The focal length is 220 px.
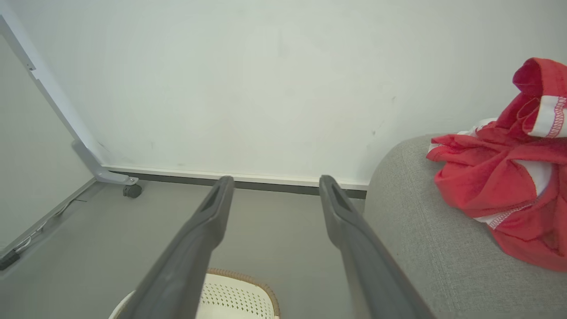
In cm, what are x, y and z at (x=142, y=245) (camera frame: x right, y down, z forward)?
(-45.1, 22.0, 67.3)

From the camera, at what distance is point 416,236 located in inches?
10.99

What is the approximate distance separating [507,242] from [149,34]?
2.584 ft

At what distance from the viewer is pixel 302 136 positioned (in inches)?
24.48

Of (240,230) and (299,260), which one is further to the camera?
(240,230)

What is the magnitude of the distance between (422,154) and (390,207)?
105 millimetres

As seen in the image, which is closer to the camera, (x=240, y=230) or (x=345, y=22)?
(x=345, y=22)

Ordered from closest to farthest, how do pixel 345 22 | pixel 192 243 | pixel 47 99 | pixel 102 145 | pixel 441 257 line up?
pixel 192 243 < pixel 441 257 < pixel 345 22 < pixel 47 99 < pixel 102 145

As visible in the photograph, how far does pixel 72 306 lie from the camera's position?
53.6cm

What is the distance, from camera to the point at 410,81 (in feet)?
1.547

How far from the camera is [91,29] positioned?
555mm

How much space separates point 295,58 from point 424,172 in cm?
36.8

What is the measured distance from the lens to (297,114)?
58.4 cm

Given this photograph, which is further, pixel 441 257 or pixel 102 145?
pixel 102 145

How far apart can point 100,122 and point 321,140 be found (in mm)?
807

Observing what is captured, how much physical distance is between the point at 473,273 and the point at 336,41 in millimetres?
467

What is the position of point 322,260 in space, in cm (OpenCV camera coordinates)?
(10.3, 22.7, 57.9)

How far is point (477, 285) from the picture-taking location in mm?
201

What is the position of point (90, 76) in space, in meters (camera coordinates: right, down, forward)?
(-0.618, -0.317, 0.655)

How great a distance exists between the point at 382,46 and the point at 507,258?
42.9 cm

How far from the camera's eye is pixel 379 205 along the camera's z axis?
1.330ft

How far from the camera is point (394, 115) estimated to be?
526 millimetres

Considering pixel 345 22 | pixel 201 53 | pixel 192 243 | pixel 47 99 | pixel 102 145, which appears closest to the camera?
pixel 192 243
